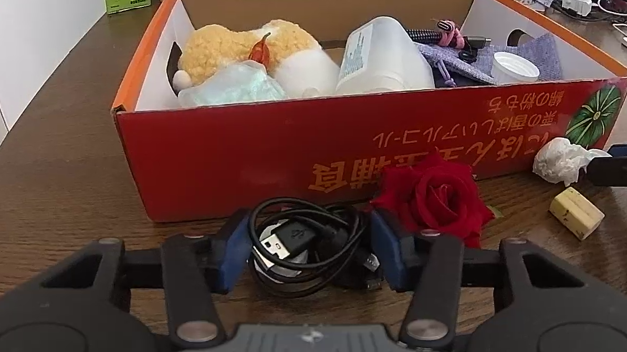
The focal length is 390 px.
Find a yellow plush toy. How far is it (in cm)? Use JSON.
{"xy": [294, 59], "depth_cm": 25.8}
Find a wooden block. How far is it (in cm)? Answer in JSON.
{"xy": [572, 208], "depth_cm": 19.0}
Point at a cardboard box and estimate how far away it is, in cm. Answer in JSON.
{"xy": [198, 163], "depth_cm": 17.6}
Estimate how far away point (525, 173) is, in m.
0.23
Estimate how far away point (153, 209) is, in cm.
18.9
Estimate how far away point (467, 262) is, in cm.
9.1
